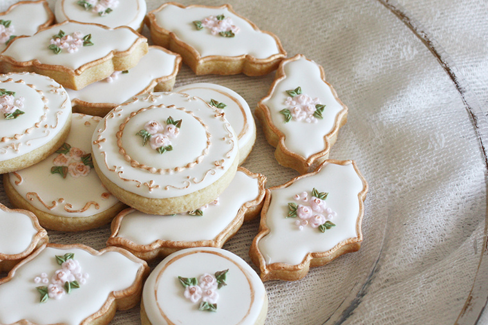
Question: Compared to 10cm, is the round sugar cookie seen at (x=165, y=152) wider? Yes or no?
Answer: No.

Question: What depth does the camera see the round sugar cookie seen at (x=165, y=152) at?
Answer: Roughly 0.340m.

